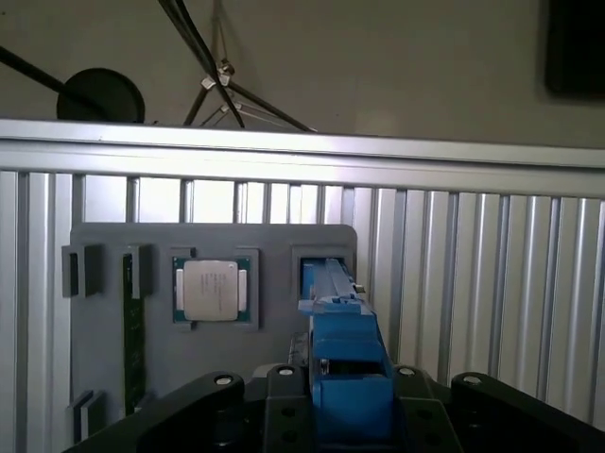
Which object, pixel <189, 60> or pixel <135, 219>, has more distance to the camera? pixel <189, 60>
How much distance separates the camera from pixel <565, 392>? 29.0 centimetres
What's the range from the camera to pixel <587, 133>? 112.5 centimetres
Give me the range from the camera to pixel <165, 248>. 26.7 centimetres
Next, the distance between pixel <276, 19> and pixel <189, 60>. 28.3 centimetres
